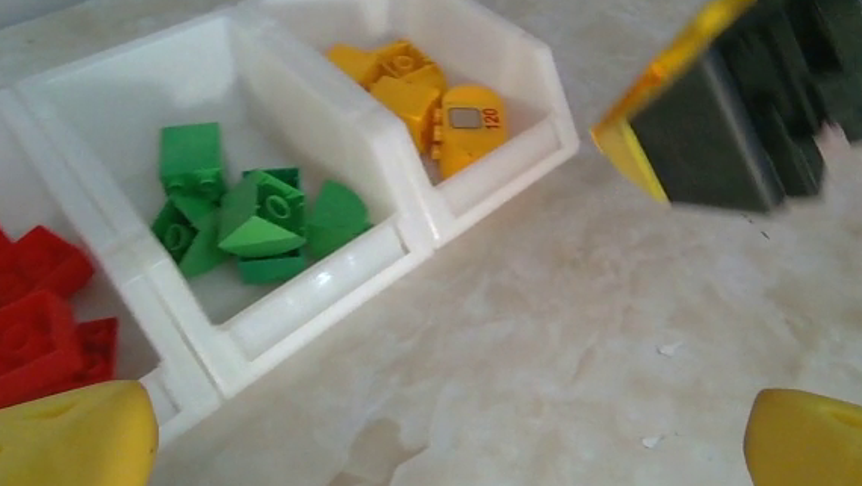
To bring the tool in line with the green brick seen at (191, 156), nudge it left.
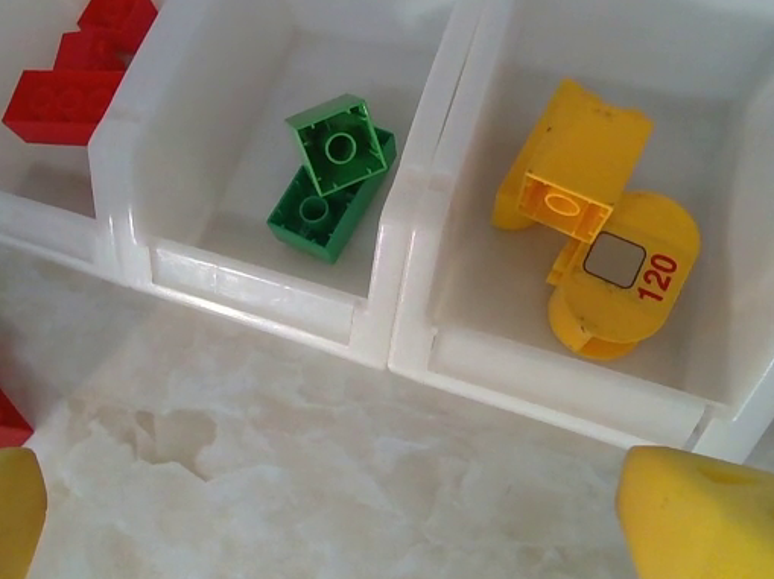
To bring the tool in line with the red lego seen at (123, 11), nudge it left.
